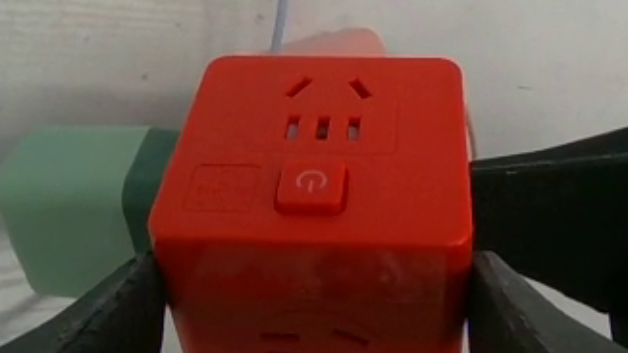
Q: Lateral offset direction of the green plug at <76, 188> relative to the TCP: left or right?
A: Left, that's it.
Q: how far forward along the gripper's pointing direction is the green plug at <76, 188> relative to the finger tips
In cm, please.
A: The green plug at <76, 188> is 2.0 cm ahead.
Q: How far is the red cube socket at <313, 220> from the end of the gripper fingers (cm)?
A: It measures 1.8 cm.
